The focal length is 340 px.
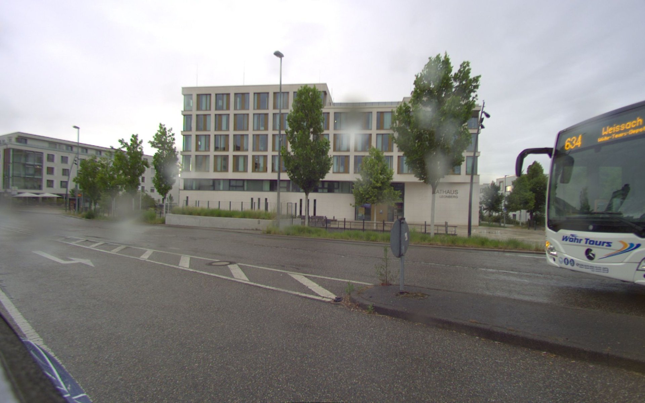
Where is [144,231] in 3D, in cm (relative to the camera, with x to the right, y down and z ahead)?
(-1045, 182, 2027)

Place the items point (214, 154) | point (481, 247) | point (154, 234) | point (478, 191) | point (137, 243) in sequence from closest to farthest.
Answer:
point (481, 247)
point (137, 243)
point (154, 234)
point (478, 191)
point (214, 154)

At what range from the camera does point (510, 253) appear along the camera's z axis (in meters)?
11.3

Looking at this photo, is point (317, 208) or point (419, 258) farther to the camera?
point (317, 208)

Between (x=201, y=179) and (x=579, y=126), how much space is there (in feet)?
178

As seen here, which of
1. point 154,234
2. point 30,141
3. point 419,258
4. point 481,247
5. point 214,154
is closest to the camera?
point 419,258

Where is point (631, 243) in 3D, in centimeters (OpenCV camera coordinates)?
(464, 62, 495)

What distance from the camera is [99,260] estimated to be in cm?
955

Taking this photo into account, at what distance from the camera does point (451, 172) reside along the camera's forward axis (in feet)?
50.8

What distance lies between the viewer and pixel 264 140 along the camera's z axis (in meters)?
56.4

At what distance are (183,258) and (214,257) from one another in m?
0.85

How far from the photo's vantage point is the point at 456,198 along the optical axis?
4941 centimetres

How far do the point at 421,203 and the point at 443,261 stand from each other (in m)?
43.9

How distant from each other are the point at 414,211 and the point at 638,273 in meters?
47.8

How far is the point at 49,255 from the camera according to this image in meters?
10.6

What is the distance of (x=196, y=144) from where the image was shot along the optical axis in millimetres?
55211

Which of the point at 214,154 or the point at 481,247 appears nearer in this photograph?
the point at 481,247

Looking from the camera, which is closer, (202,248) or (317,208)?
(202,248)

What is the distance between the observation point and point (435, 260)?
953cm

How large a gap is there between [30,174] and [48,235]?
266ft

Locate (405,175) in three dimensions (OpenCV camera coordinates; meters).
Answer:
(13.08, -3.66, 49.87)

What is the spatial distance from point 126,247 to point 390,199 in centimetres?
2089

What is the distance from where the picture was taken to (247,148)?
2121 inches
